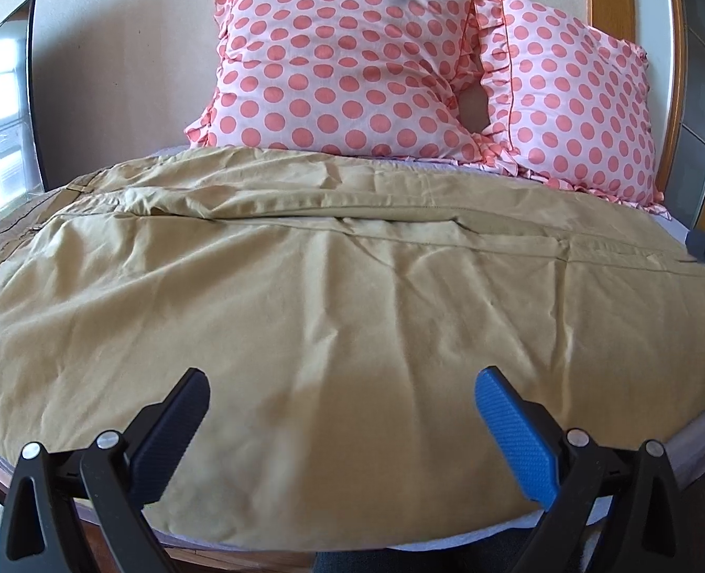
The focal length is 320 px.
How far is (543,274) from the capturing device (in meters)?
0.198

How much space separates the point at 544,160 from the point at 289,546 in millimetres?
529

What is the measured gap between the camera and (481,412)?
101 millimetres

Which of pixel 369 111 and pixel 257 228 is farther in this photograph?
pixel 369 111

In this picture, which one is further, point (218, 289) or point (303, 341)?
point (218, 289)

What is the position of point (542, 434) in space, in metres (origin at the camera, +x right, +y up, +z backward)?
(0.049, -0.038, -0.066)

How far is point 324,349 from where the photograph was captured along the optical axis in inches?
5.53

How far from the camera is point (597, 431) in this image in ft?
0.329

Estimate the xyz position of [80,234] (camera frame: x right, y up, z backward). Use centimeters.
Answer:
(-22.7, 4.3, -19.5)

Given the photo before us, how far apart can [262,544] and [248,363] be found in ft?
0.254

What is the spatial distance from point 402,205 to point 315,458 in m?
0.192

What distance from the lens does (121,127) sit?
1.751 feet

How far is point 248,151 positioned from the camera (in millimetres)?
377

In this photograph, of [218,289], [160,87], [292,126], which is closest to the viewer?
[218,289]

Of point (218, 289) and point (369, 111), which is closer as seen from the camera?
point (218, 289)

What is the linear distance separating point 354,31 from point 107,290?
47.4 centimetres

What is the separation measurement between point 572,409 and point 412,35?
1.735 feet

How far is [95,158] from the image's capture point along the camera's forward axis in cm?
56.8

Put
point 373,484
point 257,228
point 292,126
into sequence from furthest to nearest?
point 292,126 → point 257,228 → point 373,484

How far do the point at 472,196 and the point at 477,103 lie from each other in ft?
1.094

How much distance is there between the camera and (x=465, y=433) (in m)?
0.108

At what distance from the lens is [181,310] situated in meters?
0.153

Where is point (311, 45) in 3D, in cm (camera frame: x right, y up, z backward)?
(-5.8, 35.3, -37.3)
